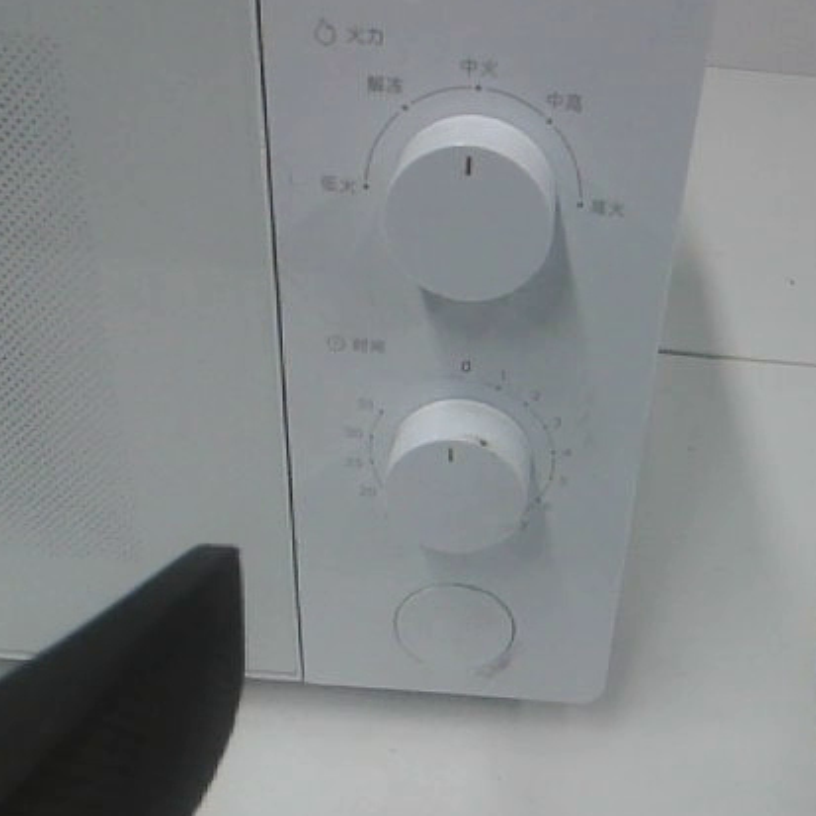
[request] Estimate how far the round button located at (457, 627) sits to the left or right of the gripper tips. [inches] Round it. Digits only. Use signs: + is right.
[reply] -1
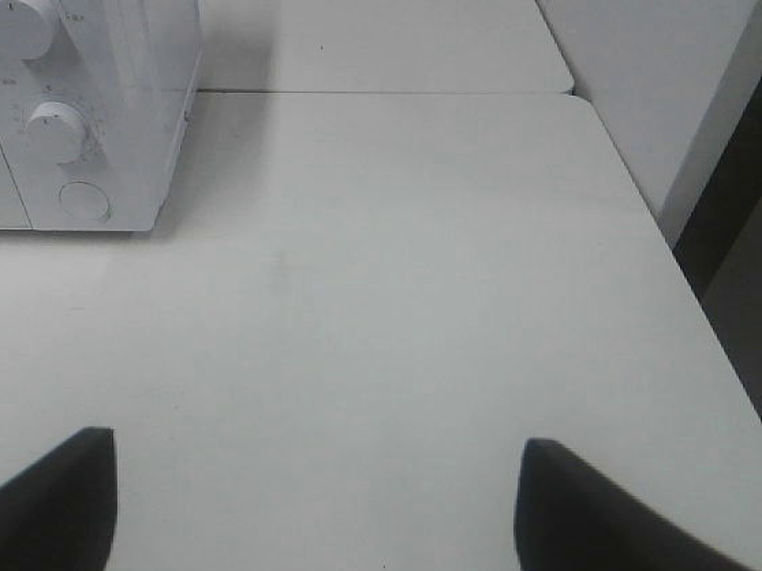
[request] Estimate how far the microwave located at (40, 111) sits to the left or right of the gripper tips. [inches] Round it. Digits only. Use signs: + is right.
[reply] -7
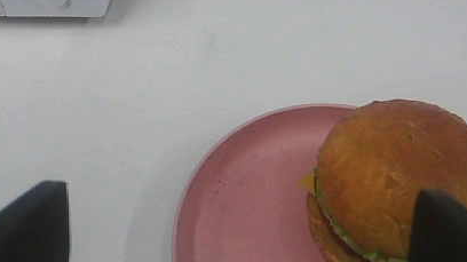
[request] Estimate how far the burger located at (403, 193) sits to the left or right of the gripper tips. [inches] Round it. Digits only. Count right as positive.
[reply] 3
